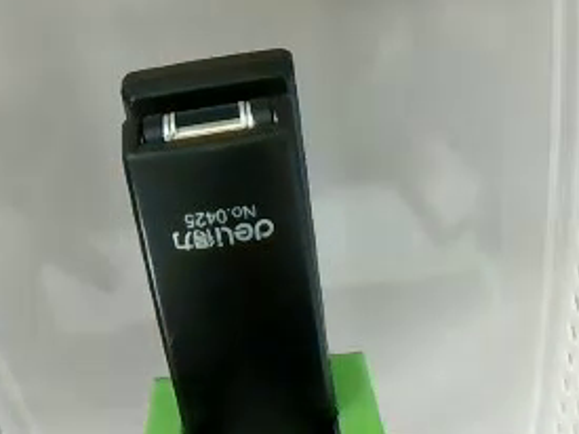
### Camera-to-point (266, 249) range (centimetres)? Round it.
12 cm

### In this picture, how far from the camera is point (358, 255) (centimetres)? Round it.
22 cm

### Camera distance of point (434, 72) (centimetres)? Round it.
19 cm

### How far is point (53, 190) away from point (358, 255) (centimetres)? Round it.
9 cm

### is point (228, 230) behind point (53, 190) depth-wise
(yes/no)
No

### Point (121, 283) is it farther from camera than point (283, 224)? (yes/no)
Yes

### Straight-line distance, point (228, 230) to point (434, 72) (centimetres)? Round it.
10 cm

